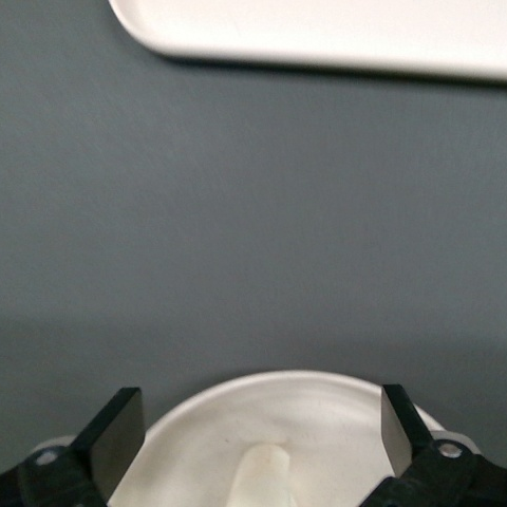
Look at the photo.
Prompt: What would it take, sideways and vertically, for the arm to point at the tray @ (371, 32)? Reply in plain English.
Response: 5.2 cm to the right and 17.4 cm up should do it.

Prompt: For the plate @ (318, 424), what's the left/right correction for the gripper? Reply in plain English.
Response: That's 2.6 cm to the right.

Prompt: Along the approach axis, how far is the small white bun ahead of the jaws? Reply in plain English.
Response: It's 4.2 cm.

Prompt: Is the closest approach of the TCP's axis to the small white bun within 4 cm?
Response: nope

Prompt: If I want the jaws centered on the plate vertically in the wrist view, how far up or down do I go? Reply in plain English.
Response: 3.1 cm down in the tool frame.

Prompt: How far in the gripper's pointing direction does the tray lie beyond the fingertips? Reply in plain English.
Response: Still 6.0 cm.

